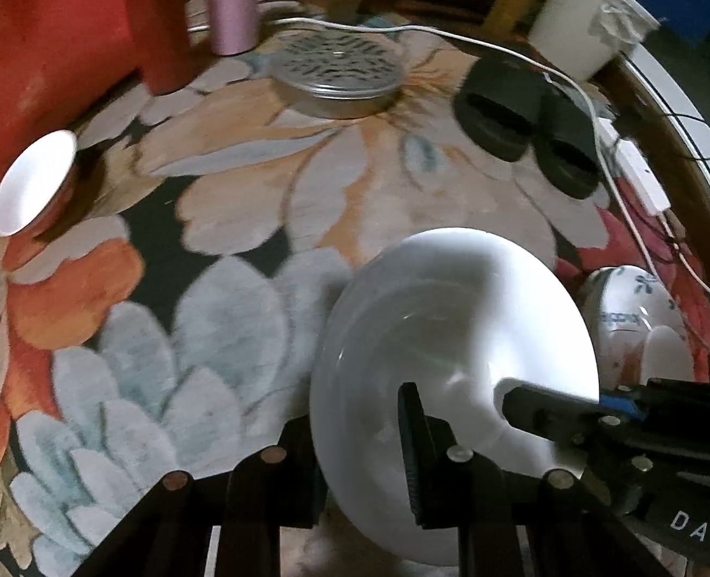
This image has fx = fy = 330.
What's the camera's distance to the round perforated metal lid at column 338, row 70?
Answer: Around 26.8 cm.
Need depth of point column 581, row 239 from the camera.
Answer: About 30.0 cm from the camera.
Estimate depth: the floral-patterned tablecloth at column 265, row 191.
Answer: About 25.2 cm from the camera.
Guess how far point column 460, row 264 is from the lens.
Answer: 12.1 cm or so.
